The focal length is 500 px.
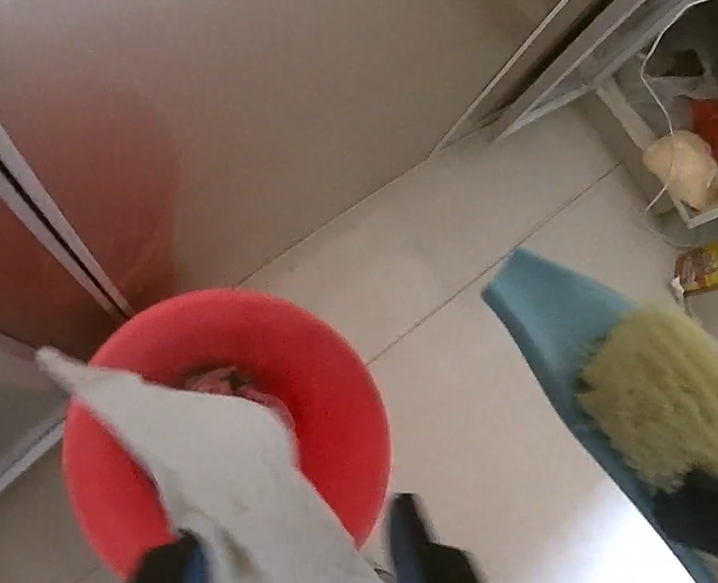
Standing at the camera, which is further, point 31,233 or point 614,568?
point 614,568

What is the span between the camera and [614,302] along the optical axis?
90 mm

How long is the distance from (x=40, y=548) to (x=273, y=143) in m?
0.46

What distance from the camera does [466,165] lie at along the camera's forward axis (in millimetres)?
649

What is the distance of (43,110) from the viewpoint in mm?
108

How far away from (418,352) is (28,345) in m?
0.42

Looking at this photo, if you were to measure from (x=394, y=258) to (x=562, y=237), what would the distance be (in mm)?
270

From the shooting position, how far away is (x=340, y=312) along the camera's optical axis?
542 millimetres

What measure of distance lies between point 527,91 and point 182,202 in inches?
17.70

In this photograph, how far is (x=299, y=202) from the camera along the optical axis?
40.4 centimetres

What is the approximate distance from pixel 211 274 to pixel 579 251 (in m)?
0.52

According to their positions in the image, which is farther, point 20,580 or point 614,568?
point 614,568

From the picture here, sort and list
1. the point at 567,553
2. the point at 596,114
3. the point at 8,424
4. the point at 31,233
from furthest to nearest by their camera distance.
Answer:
1. the point at 596,114
2. the point at 567,553
3. the point at 8,424
4. the point at 31,233

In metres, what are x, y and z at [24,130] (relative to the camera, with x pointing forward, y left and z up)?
(0.108, 0.087, 0.048)

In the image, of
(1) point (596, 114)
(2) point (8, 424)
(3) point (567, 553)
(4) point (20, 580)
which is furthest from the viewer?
(1) point (596, 114)

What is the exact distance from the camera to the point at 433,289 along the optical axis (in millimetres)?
584

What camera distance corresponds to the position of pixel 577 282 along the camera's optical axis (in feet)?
0.31

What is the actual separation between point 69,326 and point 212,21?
7.71 inches

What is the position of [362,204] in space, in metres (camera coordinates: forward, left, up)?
(0.584, -0.006, 0.103)

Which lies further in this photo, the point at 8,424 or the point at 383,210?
the point at 383,210

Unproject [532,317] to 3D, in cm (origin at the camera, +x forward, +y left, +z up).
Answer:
(9.3, -3.4, -0.4)

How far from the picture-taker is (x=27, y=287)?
17.7cm

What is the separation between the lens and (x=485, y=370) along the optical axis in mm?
579
